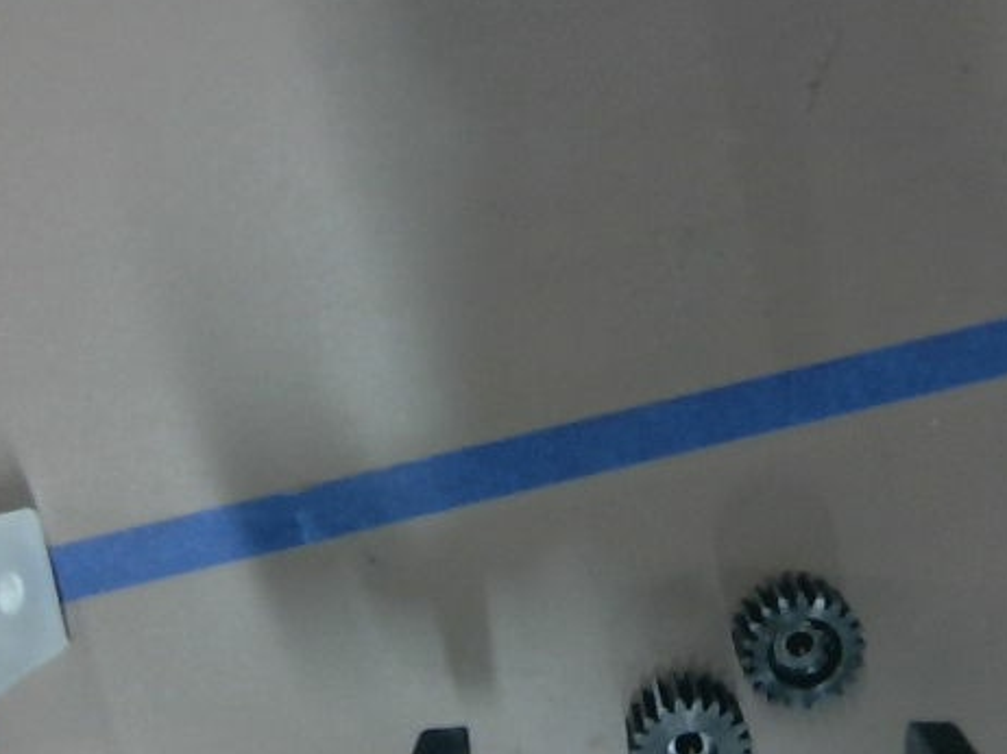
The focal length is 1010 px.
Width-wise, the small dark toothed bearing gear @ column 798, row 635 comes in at 2.2 cm.
